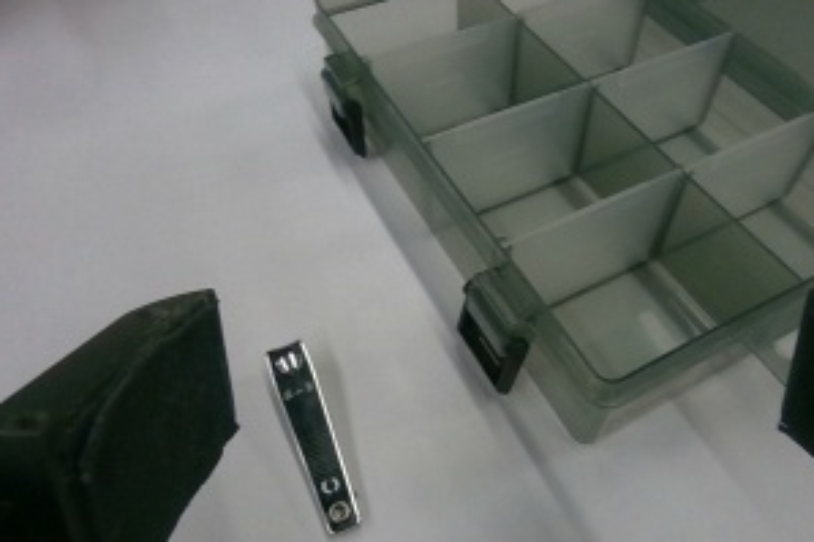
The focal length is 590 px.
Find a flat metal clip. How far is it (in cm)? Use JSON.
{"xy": [314, 437], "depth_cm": 16.4}
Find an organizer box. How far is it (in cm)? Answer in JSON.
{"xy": [649, 202], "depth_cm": 17.7}
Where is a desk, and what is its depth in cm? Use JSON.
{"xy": [93, 162], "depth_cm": 24.0}
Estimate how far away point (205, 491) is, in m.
0.16
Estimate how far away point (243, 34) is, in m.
0.29
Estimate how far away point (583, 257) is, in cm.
18.2
